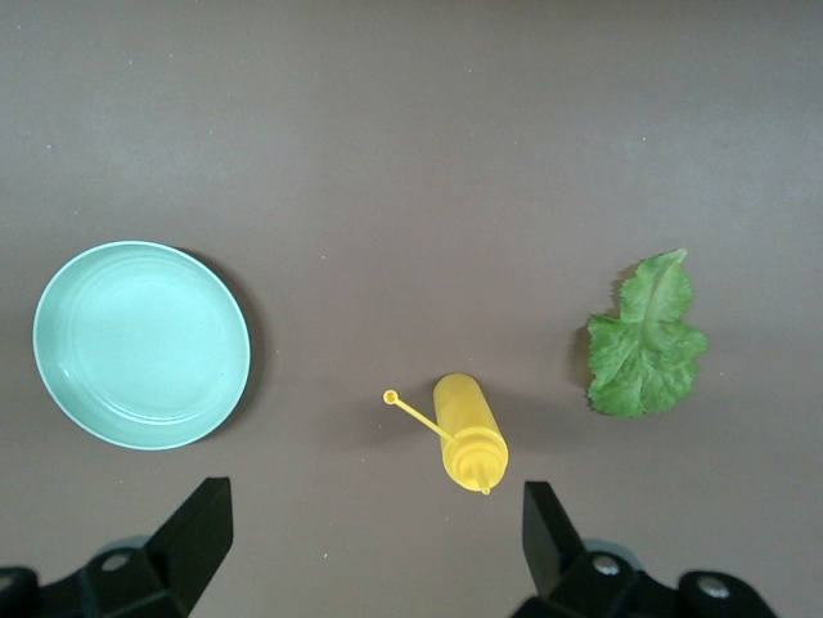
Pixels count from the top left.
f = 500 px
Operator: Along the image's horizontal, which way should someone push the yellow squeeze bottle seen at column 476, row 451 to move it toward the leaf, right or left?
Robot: right
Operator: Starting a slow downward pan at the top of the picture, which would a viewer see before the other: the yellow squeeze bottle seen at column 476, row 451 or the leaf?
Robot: the leaf
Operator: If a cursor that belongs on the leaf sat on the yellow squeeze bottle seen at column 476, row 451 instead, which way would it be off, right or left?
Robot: left
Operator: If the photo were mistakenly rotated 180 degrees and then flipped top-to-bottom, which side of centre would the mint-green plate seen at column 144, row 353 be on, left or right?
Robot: right
